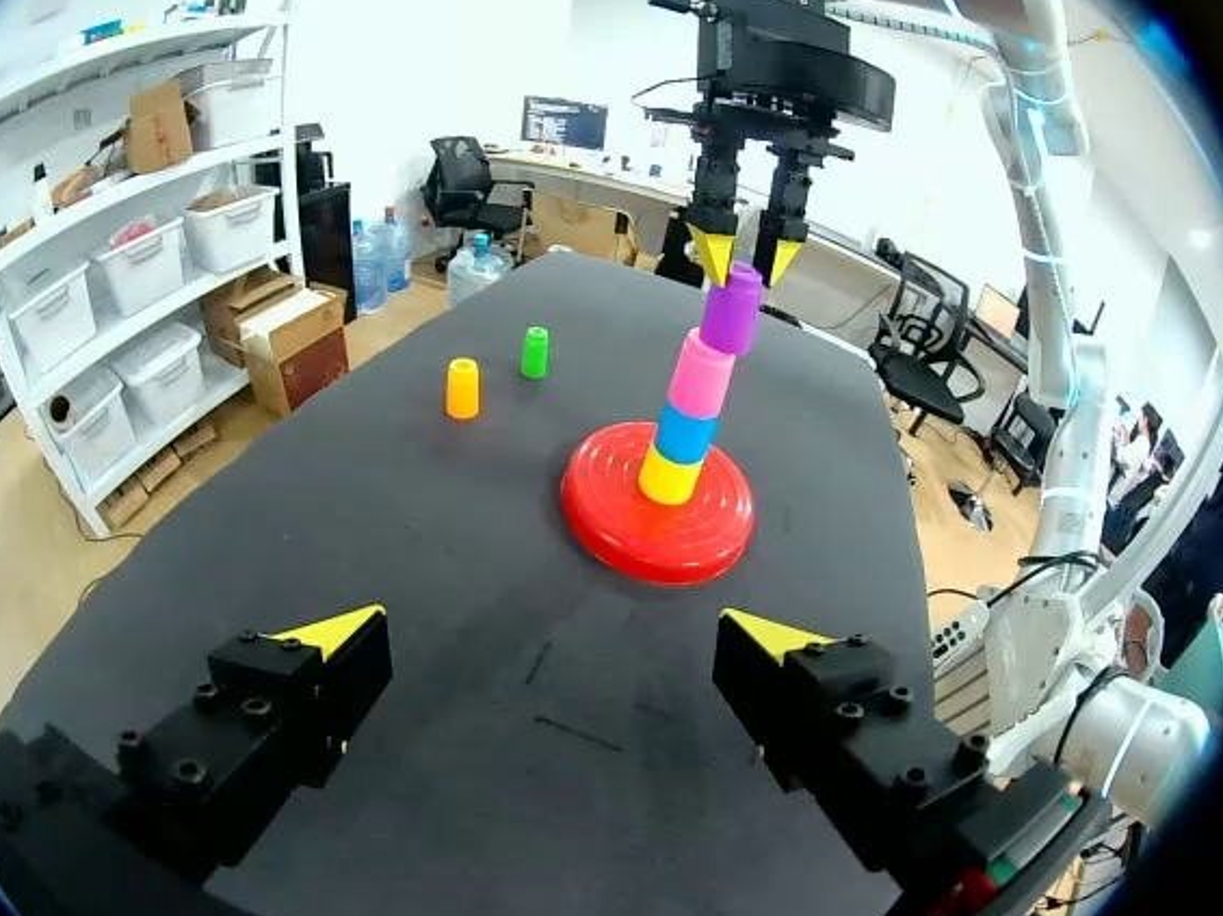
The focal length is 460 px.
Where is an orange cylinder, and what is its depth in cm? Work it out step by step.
Pixel: (464, 386)
Endpoints: (463, 358), (463, 421)
Size in pixels = 421 - 358 = 63 px
Real size ~ 6.6 cm
Distance = focal length * real size / size in pixels = 460 * 6.6 / 63 = 48.2 cm
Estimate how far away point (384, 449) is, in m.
0.422
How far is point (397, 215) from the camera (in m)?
2.626
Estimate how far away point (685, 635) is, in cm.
31.6
